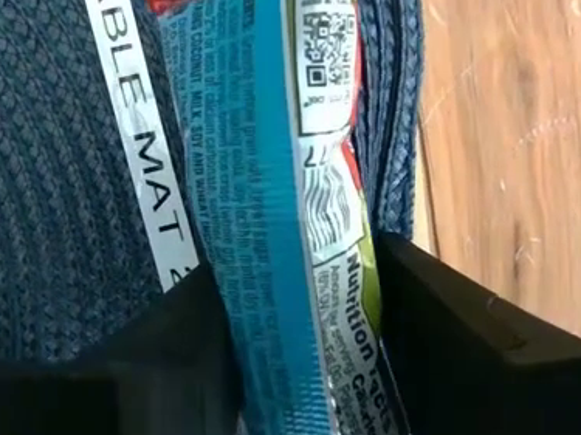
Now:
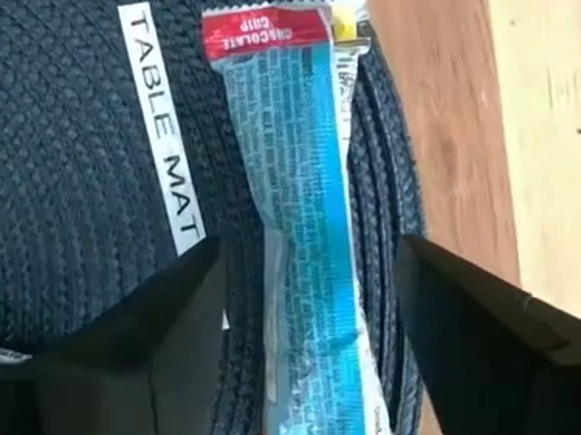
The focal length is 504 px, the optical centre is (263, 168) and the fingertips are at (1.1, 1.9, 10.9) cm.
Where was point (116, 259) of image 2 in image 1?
[72, 267]
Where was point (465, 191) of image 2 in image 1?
[547, 131]
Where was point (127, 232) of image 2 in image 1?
[86, 233]
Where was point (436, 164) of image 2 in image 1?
[509, 97]
